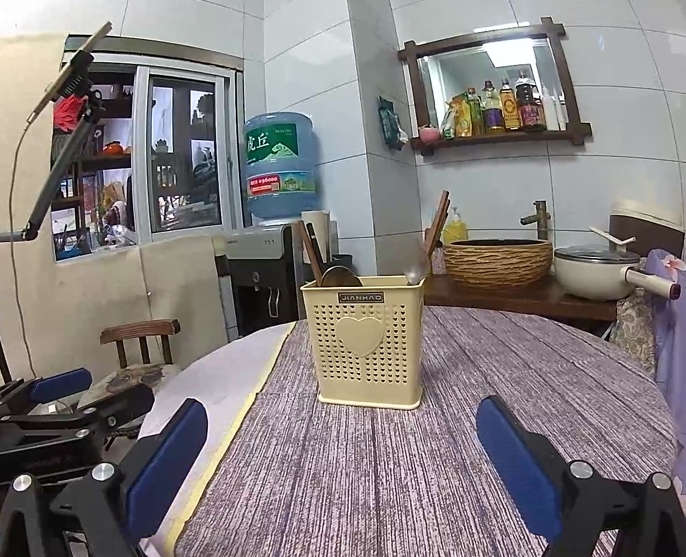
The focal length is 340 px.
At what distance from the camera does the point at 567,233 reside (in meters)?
1.08

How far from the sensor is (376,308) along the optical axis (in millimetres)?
369

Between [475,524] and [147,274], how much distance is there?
1.11 m

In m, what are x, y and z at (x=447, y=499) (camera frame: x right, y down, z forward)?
(0.088, 0.182, 0.225)

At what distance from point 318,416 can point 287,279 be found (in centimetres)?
70.9

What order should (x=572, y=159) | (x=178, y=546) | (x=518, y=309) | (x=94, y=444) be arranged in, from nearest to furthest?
1. (x=94, y=444)
2. (x=178, y=546)
3. (x=518, y=309)
4. (x=572, y=159)

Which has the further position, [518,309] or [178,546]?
[518,309]

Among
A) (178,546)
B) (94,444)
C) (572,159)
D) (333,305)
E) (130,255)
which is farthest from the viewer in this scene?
(572,159)

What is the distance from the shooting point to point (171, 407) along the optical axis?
409 mm

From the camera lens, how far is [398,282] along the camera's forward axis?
422 mm

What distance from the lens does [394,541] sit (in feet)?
0.61

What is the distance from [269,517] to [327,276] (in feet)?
0.94

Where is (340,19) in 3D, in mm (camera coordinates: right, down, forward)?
(-8, -1038, 1047)

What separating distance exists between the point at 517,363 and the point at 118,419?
51.3cm

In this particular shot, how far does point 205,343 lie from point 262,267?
1.230ft

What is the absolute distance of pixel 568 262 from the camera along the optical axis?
0.76 m

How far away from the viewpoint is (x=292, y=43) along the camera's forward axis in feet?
3.96

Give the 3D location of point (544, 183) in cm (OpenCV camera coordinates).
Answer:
(78.4, -38.5, 110.5)

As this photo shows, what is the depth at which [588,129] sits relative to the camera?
0.92m

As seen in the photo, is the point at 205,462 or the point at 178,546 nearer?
the point at 178,546

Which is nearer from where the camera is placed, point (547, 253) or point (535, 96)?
point (547, 253)

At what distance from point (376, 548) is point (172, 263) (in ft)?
3.62

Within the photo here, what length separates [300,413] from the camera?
0.39 m
